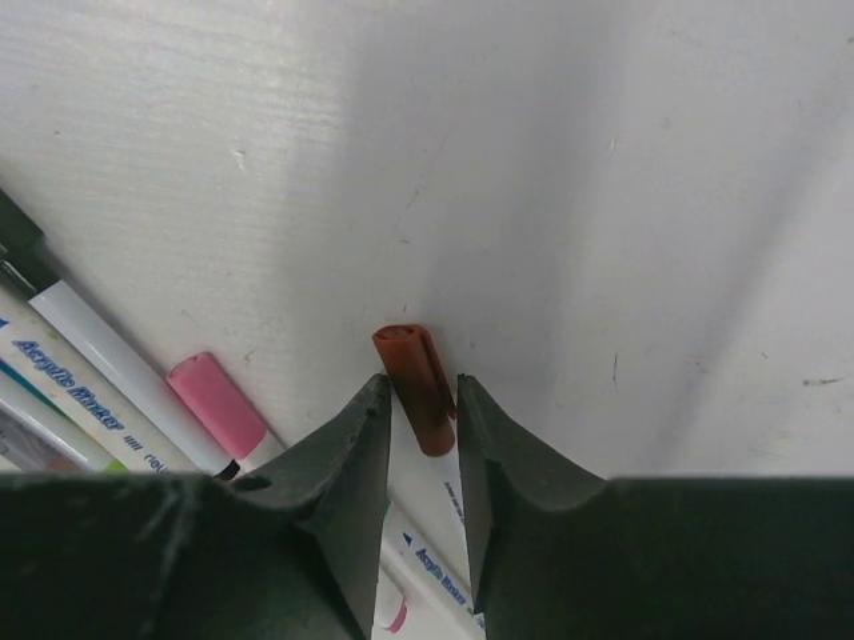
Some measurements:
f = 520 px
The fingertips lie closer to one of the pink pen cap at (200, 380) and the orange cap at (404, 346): the orange cap.
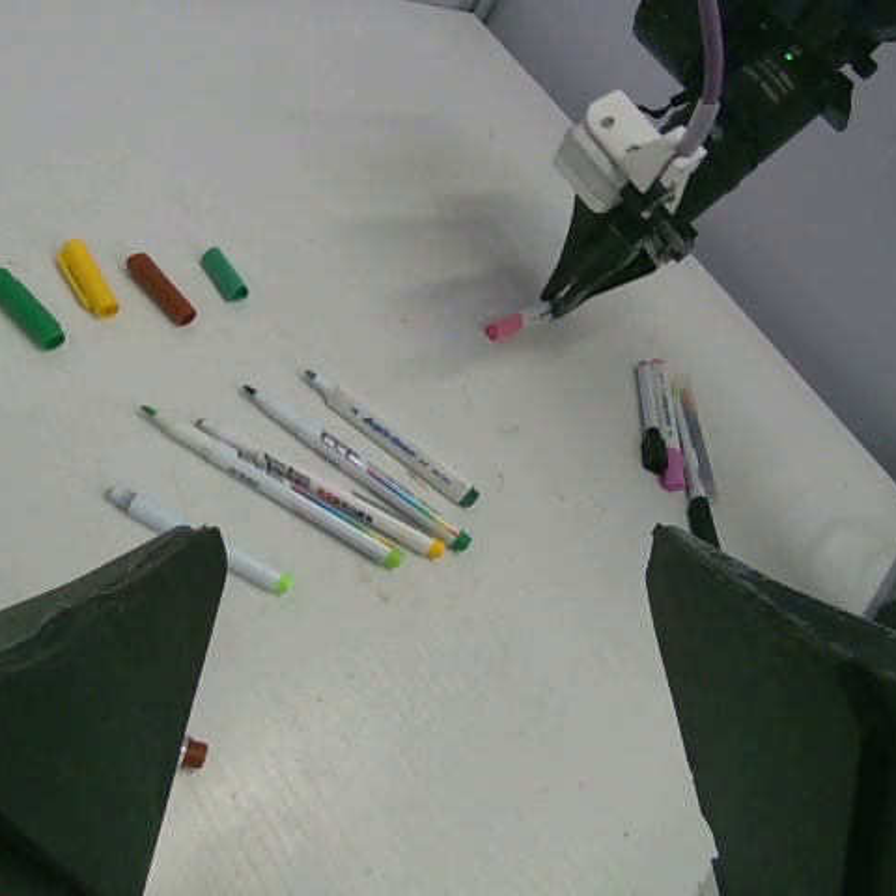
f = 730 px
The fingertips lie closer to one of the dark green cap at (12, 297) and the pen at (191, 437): the pen.
